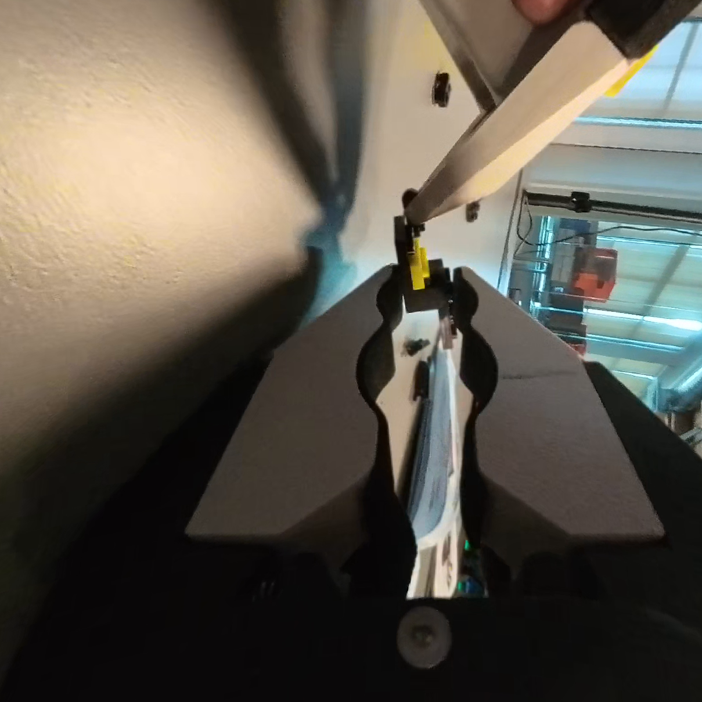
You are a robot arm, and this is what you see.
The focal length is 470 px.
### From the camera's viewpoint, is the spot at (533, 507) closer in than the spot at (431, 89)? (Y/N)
Y

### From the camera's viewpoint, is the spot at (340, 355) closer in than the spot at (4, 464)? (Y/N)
N

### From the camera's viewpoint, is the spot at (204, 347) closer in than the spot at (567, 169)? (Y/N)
Y

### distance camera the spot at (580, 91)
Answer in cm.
9

